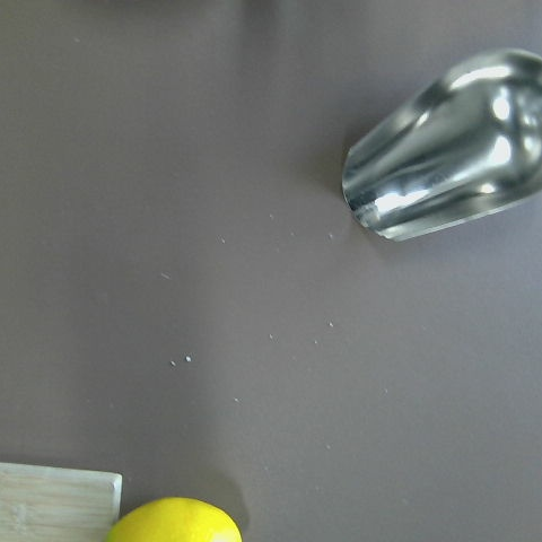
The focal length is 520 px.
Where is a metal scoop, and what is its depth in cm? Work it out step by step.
Location: (487, 136)
Endpoints: (456, 67), (531, 194)
Size in pixels = sqrt((531 - 456)**2 + (194 - 67)**2) = 147 px
Real size ~ 9.4 cm
Depth = focal length * real size / size in pixels = 520 * 9.4 / 147 = 33.3 cm
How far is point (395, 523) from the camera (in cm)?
37.5
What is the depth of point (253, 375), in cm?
36.9
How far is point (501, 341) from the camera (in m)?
0.372
